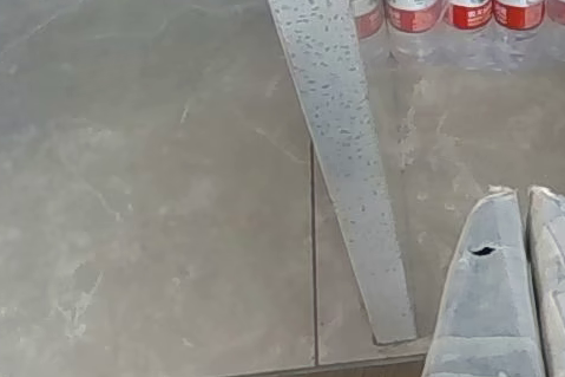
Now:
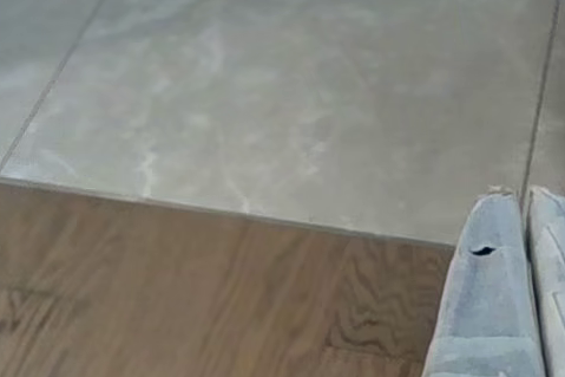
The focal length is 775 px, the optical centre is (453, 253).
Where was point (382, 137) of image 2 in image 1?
[152, 271]
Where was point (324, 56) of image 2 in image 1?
[70, 193]
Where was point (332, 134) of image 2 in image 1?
[95, 281]
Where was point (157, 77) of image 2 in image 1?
out of view
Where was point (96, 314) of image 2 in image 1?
out of view
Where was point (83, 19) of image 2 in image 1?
out of view
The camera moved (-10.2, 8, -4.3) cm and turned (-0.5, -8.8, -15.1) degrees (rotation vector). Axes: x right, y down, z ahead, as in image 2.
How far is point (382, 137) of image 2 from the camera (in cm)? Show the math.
Same point in image 1: (152, 271)
Lens distortion: small
Without the rotation = (152, 271) rotated by (0.5, 8.8, 15.1) degrees = (287, 203)
Disparity in x = 287 − 382 = -95 px
Pixels from centre = 287 − 453 = -166 px
Depth = (focal length × move right − pixels from centre × move ahead) / disparity = (775 × (-10.2) − (-166) × (-4.3)) / (-95) = (-7905 − 713.8) / (-95) = -8618.8 / (-95) = 90.7 cm
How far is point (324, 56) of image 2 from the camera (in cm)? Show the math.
Same point in image 1: (70, 193)
Lens distortion: small
Without the rotation = (70, 193) rotated by (0.5, 8.8, 15.1) degrees = (234, 113)
Disparity in x = 234 − 324 = -90 px
Pixels from centre = 234 − 453 = -219 px
Depth = (focal length × move right − pixels from centre × move ahead) / disparity = (775 × (-10.2) − (-219) × (-4.3)) / (-90) = (-7905 − 941.7) / (-90) = -8846.7 / (-90) = 98.3 cm
